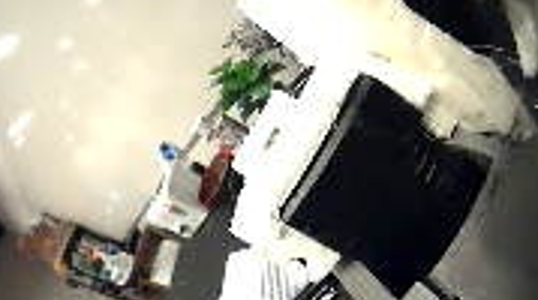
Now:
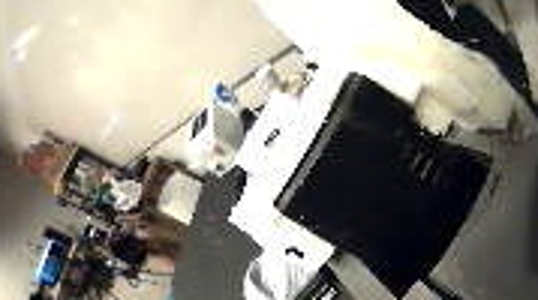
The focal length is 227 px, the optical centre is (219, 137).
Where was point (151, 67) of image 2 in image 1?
[115, 139]
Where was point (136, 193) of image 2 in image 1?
[128, 265]
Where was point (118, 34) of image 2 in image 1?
[79, 112]
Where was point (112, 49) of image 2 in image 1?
[78, 127]
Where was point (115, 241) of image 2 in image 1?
out of view
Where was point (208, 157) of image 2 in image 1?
[167, 219]
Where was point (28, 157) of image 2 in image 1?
[29, 239]
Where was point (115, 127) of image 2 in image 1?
[102, 202]
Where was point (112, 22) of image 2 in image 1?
[71, 102]
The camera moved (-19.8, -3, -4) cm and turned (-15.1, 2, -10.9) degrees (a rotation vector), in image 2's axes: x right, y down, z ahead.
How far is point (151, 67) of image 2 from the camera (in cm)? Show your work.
In image 1: (115, 139)
Lens distortion: too large to triangulate
Estimated depth ≈ 107.2 cm
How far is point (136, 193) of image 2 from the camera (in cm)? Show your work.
In image 1: (128, 265)
Lens distortion: too large to triangulate
Estimated depth ≈ 154.2 cm
